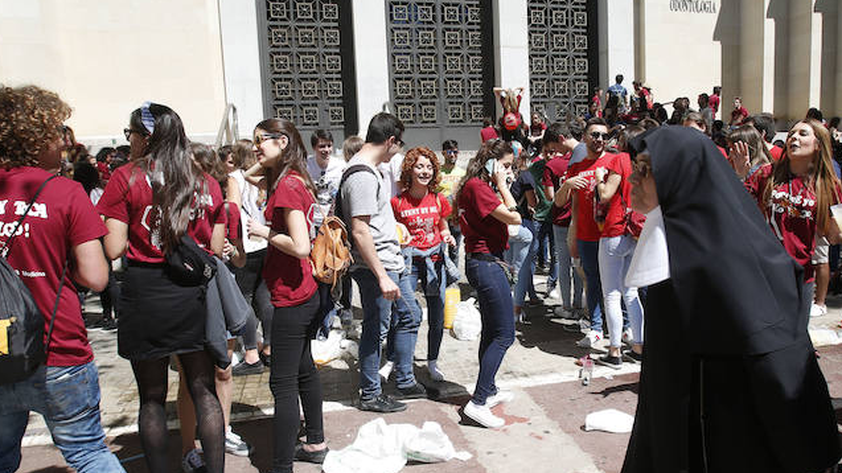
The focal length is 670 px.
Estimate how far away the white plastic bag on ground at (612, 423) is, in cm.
466.0
